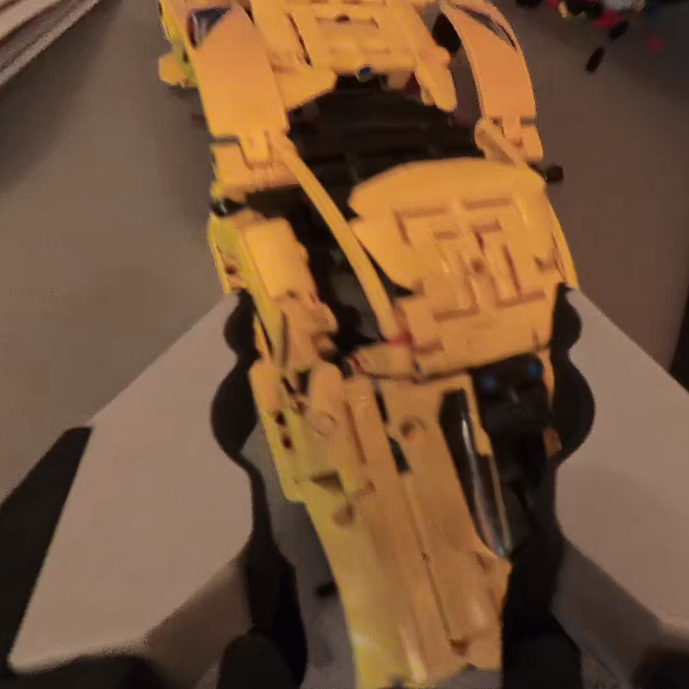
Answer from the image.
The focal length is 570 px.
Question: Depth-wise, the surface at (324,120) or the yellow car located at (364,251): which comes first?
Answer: the yellow car located at (364,251)

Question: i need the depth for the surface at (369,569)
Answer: 14.9 centimeters

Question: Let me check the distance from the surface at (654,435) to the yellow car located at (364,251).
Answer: 9.2 centimeters

